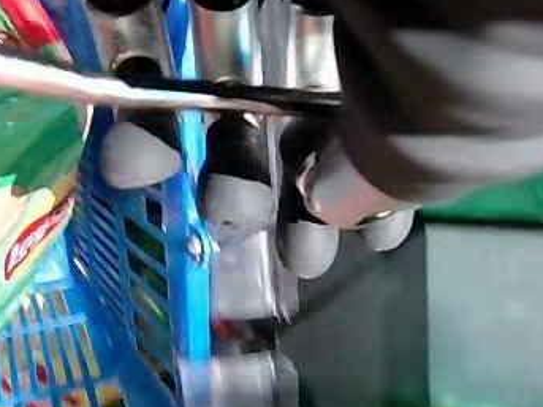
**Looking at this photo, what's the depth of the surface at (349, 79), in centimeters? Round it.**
8 centimeters

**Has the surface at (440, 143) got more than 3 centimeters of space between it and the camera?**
yep

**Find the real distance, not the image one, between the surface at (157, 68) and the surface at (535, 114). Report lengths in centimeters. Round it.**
9 centimeters

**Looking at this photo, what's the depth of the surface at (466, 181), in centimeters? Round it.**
8 centimeters

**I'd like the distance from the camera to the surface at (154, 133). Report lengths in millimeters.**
119 millimeters

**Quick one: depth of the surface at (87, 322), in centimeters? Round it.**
34 centimeters

